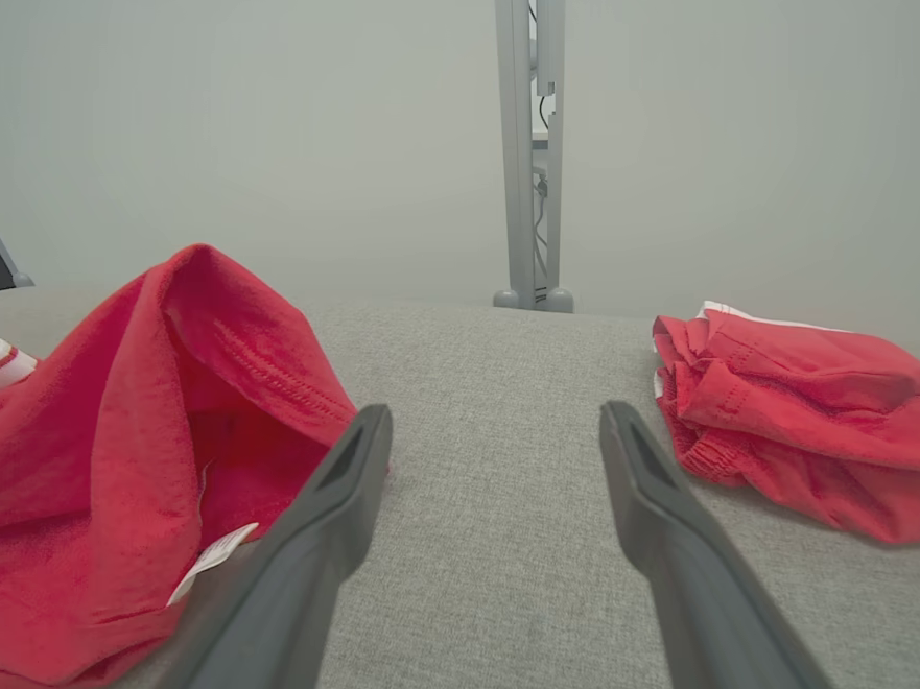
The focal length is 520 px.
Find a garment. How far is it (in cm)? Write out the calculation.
Position in the image: (83, 447)
Endpoints: (27, 375), (151, 650)
Span in the image = √((151 - 27)² + (650 - 375)²) = 302 px
Physical span ≈ 11.0 cm
Depth = focal length × physical span / span in the image = 520 × 11.0 / 302 = 18.9 cm
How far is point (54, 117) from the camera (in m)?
0.774
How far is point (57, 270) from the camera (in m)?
0.956
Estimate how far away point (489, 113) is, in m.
0.628
